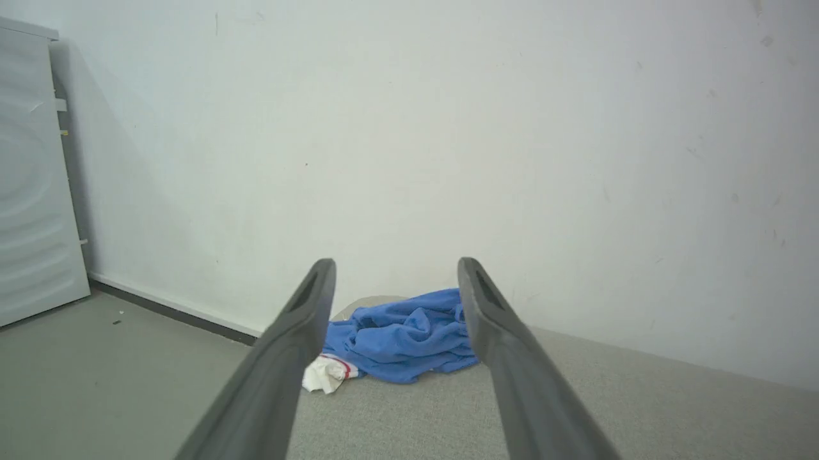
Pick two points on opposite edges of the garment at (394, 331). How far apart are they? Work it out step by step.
Physical size ≈ 9.4 cm
Edge pixels: (389, 303), (406, 383)
Size in the image = sqrt((406 - 389)^2 + (383 - 303)^2) = 82 px
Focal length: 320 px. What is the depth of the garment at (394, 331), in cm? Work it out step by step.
Depth = focal length * physical size / size in the image = 320 * 9.4 / 82 = 36.7 cm
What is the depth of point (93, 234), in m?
1.145
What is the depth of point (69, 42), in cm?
95.6
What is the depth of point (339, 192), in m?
0.754
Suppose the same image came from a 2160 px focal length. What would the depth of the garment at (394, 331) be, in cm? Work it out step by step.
Depth = focal length * physical size / size in the image = 2160 * 9.4 / 82 = 247.6 cm
